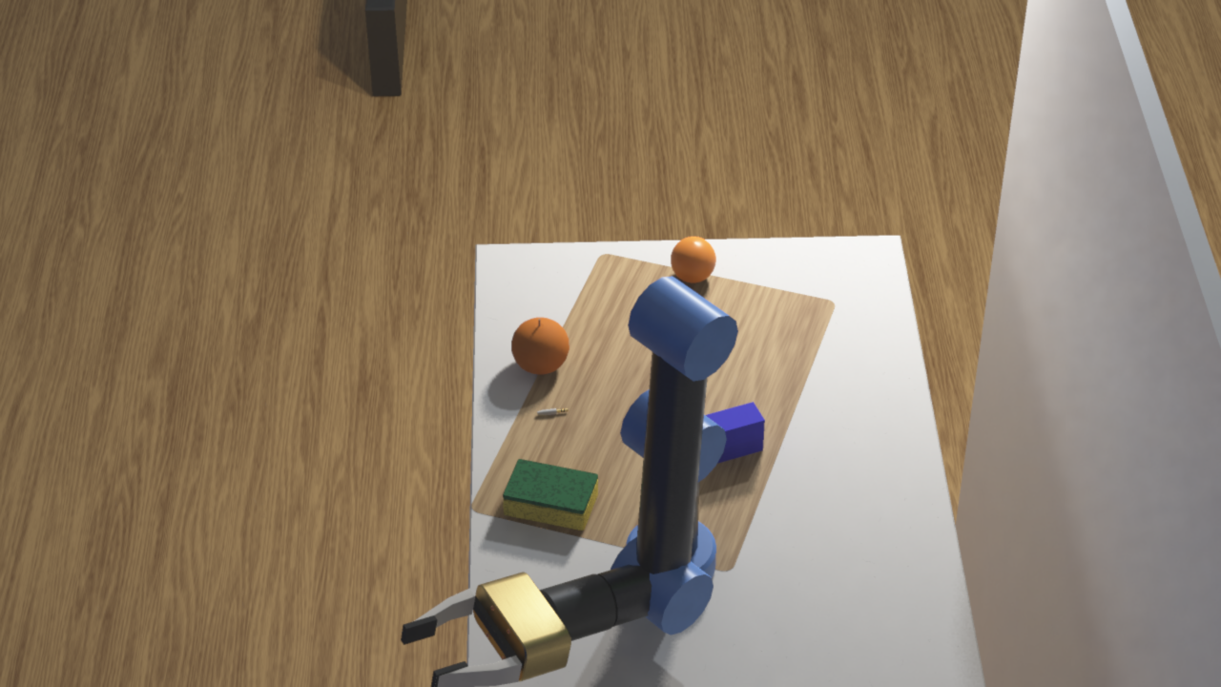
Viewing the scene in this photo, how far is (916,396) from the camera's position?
2.736 metres

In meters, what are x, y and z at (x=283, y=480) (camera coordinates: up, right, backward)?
(-0.226, -0.540, -3.857)

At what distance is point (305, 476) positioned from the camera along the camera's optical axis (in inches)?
152.11

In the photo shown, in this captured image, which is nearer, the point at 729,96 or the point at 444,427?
the point at 444,427

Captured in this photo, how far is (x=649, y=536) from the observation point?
237.5cm

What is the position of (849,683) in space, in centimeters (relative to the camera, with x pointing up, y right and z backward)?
(-35.2, 24.7, -241.7)

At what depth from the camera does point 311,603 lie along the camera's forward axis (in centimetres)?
365.7

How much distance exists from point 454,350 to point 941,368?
84.8 centimetres

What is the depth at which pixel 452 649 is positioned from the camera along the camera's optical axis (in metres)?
3.587

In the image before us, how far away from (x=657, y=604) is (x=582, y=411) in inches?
15.70

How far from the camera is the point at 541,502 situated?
2565 millimetres

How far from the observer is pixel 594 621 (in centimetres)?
235.0

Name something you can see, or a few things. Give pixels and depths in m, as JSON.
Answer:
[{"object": "ball", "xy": [693, 260], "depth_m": 2.848}, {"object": "sponge", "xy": [550, 494], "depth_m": 2.574}]

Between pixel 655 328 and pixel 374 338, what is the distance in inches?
74.18

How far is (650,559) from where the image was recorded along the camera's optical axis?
2.382 meters

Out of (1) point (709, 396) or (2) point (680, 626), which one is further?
(1) point (709, 396)

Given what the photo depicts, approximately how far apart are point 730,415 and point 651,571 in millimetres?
313

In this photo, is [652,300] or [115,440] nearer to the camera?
[652,300]
